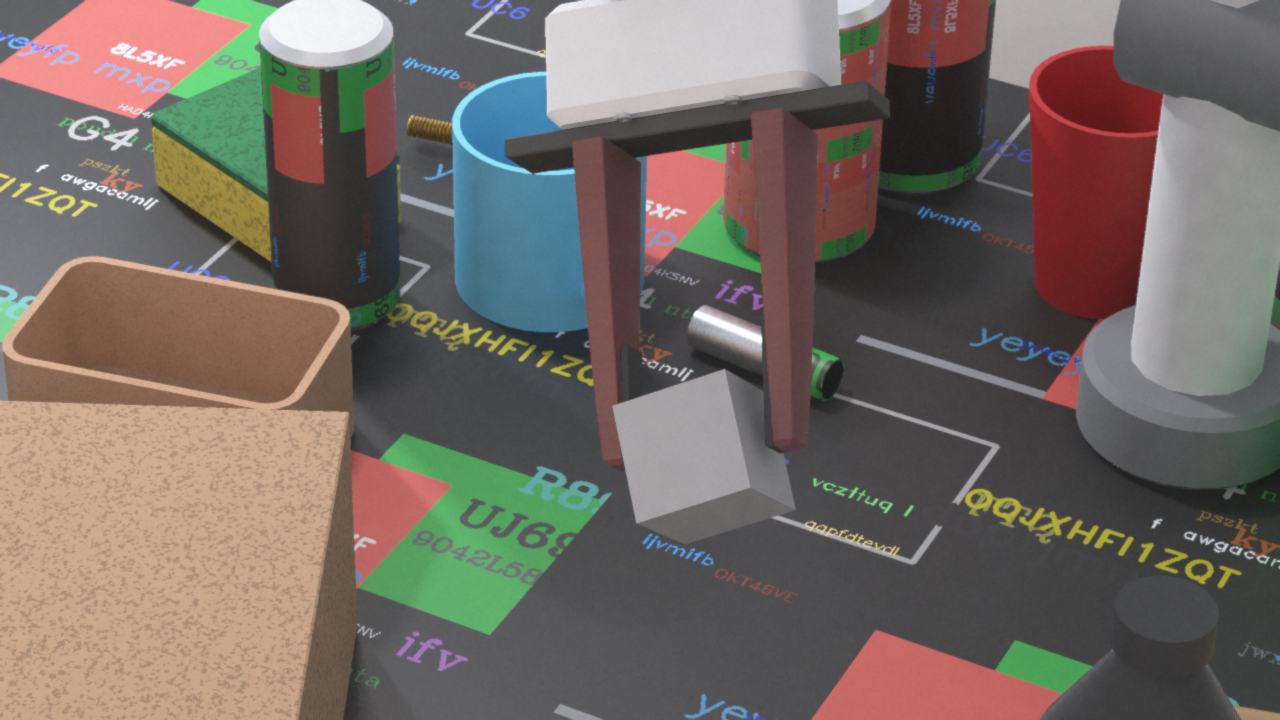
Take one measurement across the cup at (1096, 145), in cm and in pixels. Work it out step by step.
Actual size ≈ 11.3 cm
Edge pixels: (1096, 46), (1096, 318)
Size in pixels = 318 - 46 = 272 px
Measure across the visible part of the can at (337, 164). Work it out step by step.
Actual size ≈ 5.2 cm
Edge pixels: (266, 167), (396, 163)
Size in pixels = √((396 - 266)² + (167 - 163)²) = 130 px
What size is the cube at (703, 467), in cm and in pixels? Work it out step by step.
Actual size ≈ 4.5 cm
Edge pixels: (678, 385), (723, 531)
Size in pixels = √((723 - 678)² + (531 - 385)²) = 153 px
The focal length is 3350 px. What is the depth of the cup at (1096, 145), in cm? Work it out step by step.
Distance from the camera = focal length × actual size / size in pixels = 3350 × 11.3 / 272 = 139.2 cm
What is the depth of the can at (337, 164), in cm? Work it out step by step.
Distance from the camera = focal length × actual size / size in pixels = 3350 × 5.2 / 130 = 134.0 cm
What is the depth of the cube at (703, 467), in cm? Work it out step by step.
Distance from the camera = focal length × actual size / size in pixels = 3350 × 4.5 / 153 = 98.5 cm
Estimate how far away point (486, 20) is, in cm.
159.6
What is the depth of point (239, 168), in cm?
141.7
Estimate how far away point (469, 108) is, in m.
1.39
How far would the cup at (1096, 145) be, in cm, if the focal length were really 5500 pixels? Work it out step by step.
Distance from the camera = focal length × actual size / size in pixels = 5500 × 11.3 / 272 = 228.5 cm
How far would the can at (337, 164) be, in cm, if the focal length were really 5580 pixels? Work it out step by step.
Distance from the camera = focal length × actual size / size in pixels = 5580 × 5.2 / 130 = 223.2 cm
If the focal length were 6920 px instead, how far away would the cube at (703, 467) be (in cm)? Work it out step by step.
Distance from the camera = focal length × actual size / size in pixels = 6920 × 4.5 / 153 = 203.5 cm
